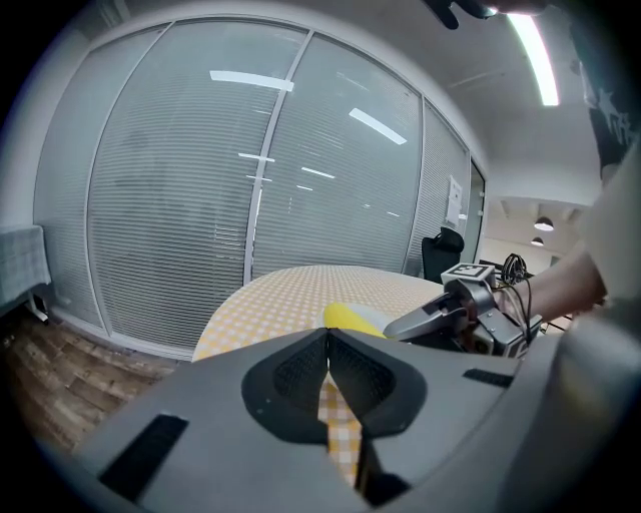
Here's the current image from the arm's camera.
**Question:** Pixel (x=398, y=174) — depth (centimeters)? Tell me briefly.
**Answer:** Pixel (x=398, y=174) lies at roughly 89.0 centimetres from the camera.

**Question:** So how far is pixel (x=389, y=270) from pixel (x=212, y=130) (centimeters)? Tell me briefly.
**Answer:** The 3D distance between pixel (x=389, y=270) and pixel (x=212, y=130) comes to 131.8 centimetres.

**Question:** Does the camera see pixel (x=212, y=130) from a shorter distance than pixel (x=325, y=305)? (Y/N)
**Answer:** N

**Question:** What's nearer the camera in this picture, pixel (x=282, y=308) or pixel (x=389, y=270)? Tell me briefly.
**Answer:** From the camera's viewpoint, the closer of pixel (x=282, y=308) and pixel (x=389, y=270) is pixel (x=282, y=308).

